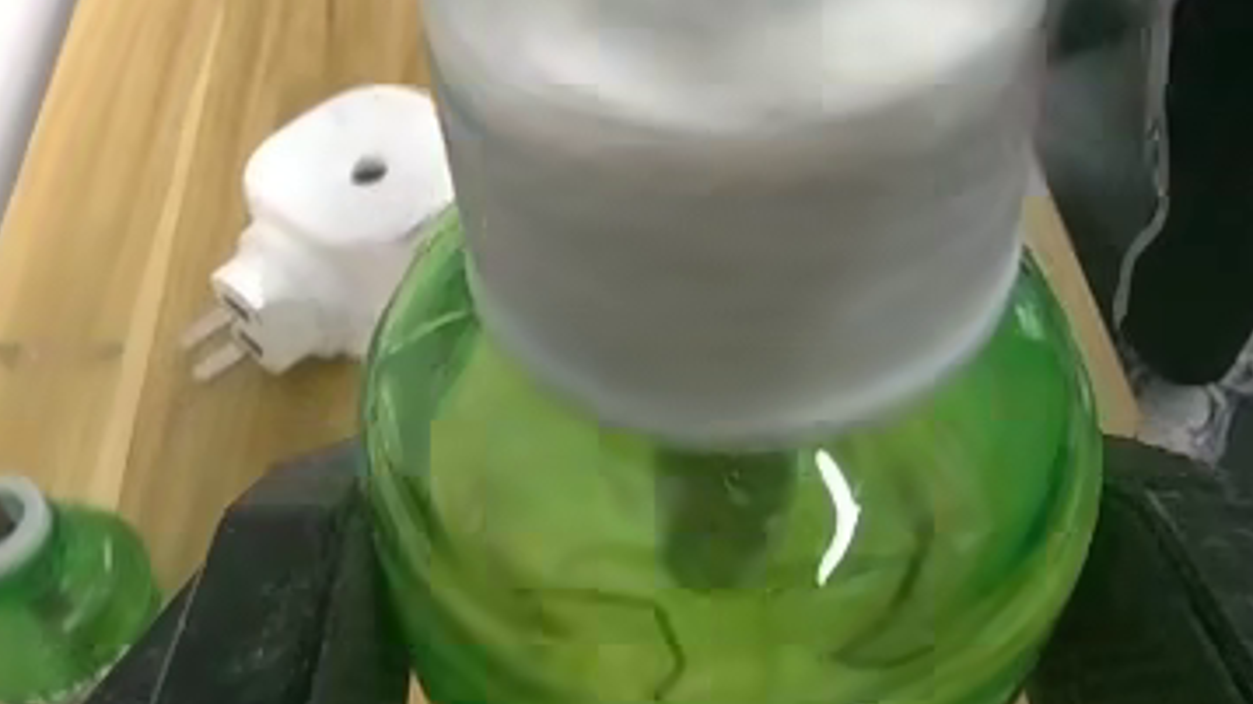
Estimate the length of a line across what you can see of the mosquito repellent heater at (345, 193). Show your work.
True size: about 7.4 cm
Endpoints: (295, 361), (377, 86)
Size in the image = sqrt((377 - 295)^2 + (361 - 86)^2) = 287 px
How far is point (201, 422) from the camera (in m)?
0.323
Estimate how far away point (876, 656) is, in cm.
7.0
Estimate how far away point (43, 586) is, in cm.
25.8
